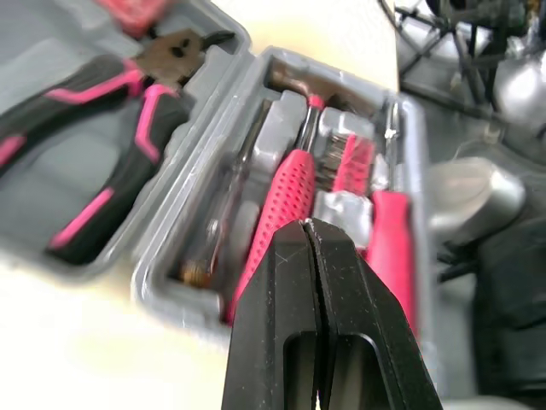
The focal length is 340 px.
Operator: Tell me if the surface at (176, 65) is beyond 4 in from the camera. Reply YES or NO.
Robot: YES
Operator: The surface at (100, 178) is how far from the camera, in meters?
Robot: 0.146
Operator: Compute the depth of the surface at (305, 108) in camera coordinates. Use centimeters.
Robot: 21.4
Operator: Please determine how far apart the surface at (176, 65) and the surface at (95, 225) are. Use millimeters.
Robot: 111
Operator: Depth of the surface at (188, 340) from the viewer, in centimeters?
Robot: 12.7
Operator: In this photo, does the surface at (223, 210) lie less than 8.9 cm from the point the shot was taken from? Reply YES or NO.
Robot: NO
